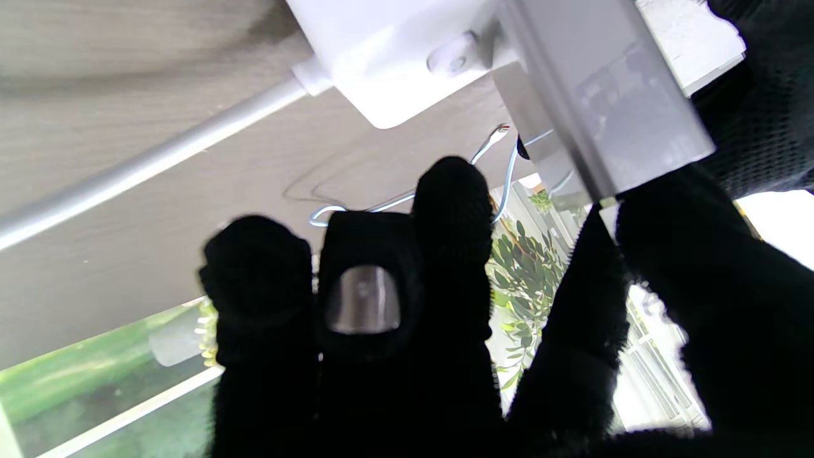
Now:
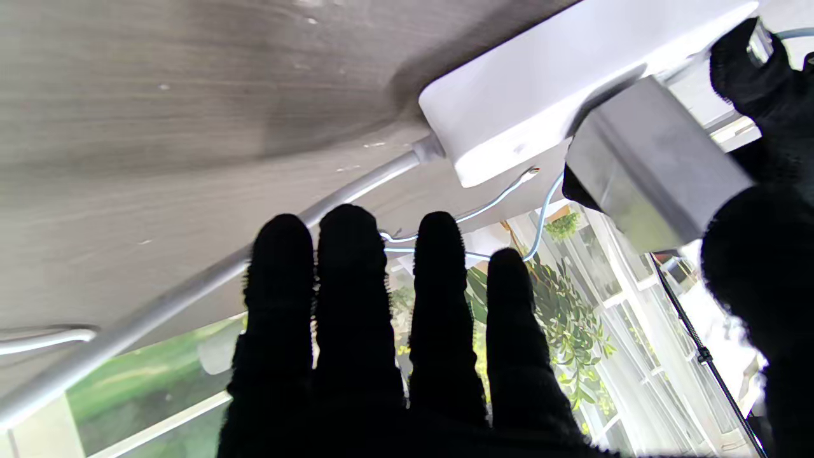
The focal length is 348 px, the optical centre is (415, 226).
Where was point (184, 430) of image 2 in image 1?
[137, 427]
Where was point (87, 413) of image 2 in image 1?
[25, 415]
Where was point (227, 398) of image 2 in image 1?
[186, 390]
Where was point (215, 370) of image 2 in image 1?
[171, 361]
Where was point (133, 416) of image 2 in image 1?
[79, 415]
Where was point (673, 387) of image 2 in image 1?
[661, 353]
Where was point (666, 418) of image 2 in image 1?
[653, 385]
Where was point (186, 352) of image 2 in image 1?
[136, 344]
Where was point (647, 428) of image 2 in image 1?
[636, 396]
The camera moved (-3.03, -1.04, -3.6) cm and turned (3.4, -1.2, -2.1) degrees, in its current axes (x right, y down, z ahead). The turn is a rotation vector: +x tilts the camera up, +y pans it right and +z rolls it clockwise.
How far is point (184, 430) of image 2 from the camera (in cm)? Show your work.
Same point in image 1: (137, 427)
Lens distortion: small
Without the rotation = (137, 427) rotated by (-3.4, 1.2, 2.1) degrees = (131, 441)
Parallax in x = 131 - 184 = -53 px
Pixels from centre = 131 - 415 = -284 px
Depth = (focal length * move right - pixels from centre * move ahead) / parallax = (348 * (-3.03) - (-284) * (-3.6)) / (-53) = (-1054.44 - 1022.4) / (-53) = -2076.84 / (-53) = 39.2 cm
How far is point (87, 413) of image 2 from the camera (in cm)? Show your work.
Same point in image 1: (25, 415)
Lens distortion: too large to triangulate
Depth ~ 36.0 cm
